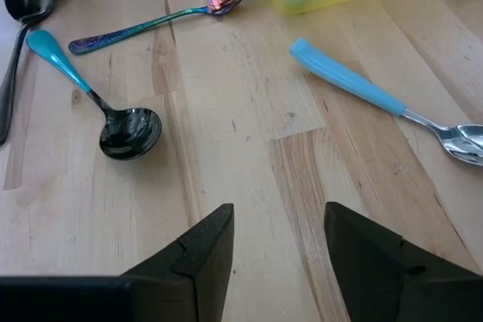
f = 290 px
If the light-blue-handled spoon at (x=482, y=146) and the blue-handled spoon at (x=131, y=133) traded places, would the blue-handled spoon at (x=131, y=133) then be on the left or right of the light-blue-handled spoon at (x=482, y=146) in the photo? right
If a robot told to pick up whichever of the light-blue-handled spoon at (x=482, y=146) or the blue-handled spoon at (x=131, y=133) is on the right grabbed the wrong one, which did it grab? the blue-handled spoon
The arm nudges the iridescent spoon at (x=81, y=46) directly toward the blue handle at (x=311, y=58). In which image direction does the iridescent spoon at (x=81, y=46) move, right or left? right
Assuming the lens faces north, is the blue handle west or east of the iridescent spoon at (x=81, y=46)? east
